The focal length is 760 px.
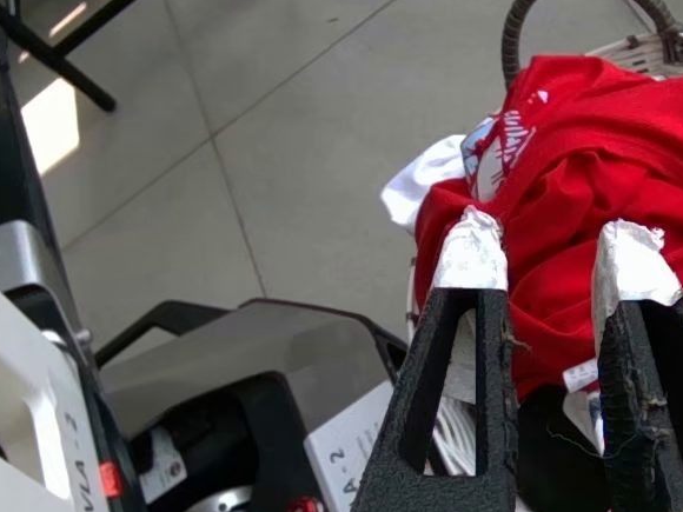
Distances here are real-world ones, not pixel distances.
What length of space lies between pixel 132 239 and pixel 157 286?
4.23 inches

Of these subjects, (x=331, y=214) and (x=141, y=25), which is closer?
(x=331, y=214)

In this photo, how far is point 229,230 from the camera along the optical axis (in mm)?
1148

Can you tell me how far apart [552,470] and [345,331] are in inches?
9.78

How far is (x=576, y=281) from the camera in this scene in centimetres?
39.7

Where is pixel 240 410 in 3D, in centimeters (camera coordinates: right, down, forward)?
(-8.8, 14.2, 73.6)

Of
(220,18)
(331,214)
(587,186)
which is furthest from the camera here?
(220,18)

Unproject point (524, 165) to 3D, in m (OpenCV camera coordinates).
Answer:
(0.100, -0.049, 0.409)

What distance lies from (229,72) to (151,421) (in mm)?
659

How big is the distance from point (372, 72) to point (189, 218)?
353mm

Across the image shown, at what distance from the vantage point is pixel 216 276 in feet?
3.723

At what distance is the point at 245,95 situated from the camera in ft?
3.993

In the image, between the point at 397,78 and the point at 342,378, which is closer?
the point at 342,378

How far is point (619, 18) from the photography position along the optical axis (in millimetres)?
885

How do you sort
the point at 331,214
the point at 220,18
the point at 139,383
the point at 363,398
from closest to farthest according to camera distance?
1. the point at 363,398
2. the point at 139,383
3. the point at 331,214
4. the point at 220,18

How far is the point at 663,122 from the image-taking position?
390mm

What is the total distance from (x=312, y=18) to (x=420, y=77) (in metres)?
0.241

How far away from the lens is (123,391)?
0.810 meters

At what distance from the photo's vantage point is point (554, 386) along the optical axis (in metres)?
0.467

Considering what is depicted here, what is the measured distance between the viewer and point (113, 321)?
48.47 inches

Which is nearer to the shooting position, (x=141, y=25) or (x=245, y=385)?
(x=245, y=385)

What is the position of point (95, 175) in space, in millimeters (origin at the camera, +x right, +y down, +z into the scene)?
(-394, -131, 1370)

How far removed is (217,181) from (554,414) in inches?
32.23
